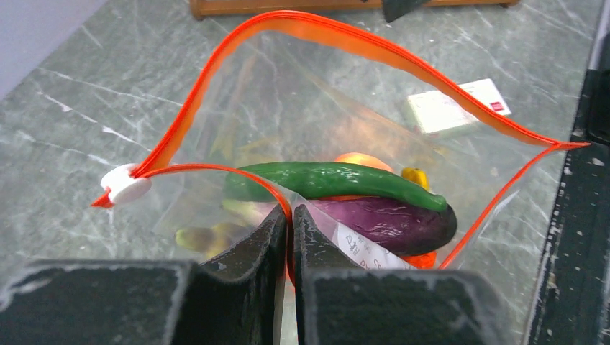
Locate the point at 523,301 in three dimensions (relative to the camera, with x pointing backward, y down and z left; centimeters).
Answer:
(-32.3, 13.4, -23.1)

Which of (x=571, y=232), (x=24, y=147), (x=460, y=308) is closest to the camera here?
(x=460, y=308)

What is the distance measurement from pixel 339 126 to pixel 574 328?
0.329m

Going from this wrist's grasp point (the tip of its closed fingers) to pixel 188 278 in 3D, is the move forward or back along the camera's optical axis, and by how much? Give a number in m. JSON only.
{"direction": "back", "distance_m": 0.115}

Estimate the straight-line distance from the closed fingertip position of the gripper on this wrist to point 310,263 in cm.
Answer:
7.0

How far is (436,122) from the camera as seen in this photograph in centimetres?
36.6

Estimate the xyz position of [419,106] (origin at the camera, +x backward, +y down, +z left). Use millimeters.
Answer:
(-374, -82, -139)

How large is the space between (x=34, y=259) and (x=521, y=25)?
72.2 centimetres

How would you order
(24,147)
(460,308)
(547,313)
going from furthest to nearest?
(24,147) → (547,313) → (460,308)

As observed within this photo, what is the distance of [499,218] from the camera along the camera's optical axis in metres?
0.357

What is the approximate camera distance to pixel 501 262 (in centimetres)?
33.8

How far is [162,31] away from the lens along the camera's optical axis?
18.60 inches

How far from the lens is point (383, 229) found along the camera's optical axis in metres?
0.194

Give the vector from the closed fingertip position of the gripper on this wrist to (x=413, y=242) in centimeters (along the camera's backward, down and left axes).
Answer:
(-4.7, 2.6, -7.6)

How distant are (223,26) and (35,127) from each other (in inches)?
11.58

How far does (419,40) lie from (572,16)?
0.806ft

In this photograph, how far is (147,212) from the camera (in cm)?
35.9

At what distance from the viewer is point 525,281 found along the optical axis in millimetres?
331

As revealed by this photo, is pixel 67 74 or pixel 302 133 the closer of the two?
pixel 302 133

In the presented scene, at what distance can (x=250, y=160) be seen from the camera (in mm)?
385

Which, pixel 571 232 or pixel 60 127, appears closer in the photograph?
pixel 571 232

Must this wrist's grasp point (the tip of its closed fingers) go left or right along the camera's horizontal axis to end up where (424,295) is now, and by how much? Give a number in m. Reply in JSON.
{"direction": "right", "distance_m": 0.019}

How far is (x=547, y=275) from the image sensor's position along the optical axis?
33.2cm

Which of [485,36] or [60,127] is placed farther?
[485,36]

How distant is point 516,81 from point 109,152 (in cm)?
55.6

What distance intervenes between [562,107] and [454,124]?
0.179 metres

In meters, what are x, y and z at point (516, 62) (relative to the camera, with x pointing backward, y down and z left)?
(-0.441, -0.160, -0.305)
